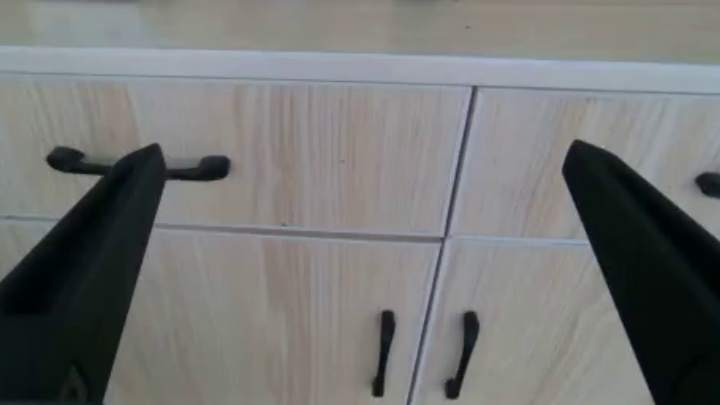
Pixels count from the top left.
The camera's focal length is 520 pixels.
Is the gap between the camera and the point at (486, 181) smaller than 0.6m?
yes
quick q: the point at (704, 372) farther from cam than the point at (524, 136)?
no
What's the camera depth reading for the point at (700, 10)?
The distance from the camera to the point at (700, 10) is 0.37m.
Need the farther of the point at (37, 94) and the point at (146, 215) from the camera.
Out of the point at (37, 94) and the point at (146, 215), the one further from the camera is the point at (37, 94).
